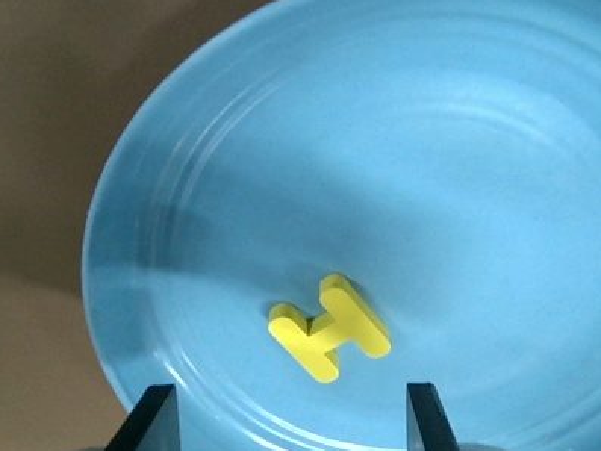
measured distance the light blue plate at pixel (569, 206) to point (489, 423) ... 0.085m
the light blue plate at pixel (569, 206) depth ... 0.168m
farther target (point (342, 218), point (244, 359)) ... point (244, 359)
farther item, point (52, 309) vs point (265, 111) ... point (52, 309)
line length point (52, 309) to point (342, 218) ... 0.104m
